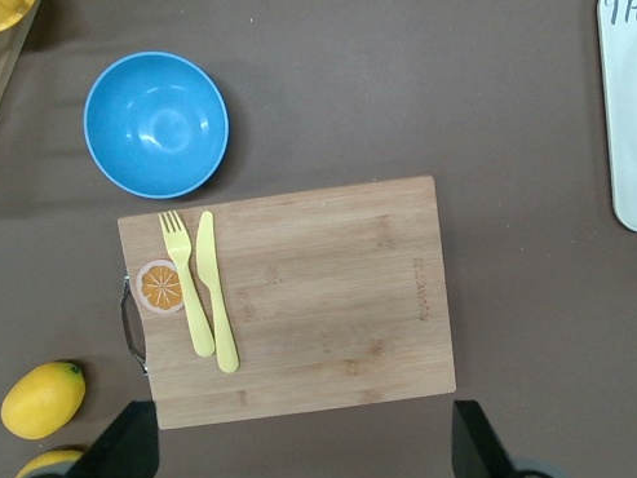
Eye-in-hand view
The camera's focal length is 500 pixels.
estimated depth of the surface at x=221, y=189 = 52.8 centimeters
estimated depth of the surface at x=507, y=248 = 52.9 centimeters
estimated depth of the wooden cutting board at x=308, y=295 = 53.0 centimeters
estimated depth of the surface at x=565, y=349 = 54.5 centimeters
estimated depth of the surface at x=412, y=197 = 51.0 centimeters
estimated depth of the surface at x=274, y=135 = 51.8 centimeters
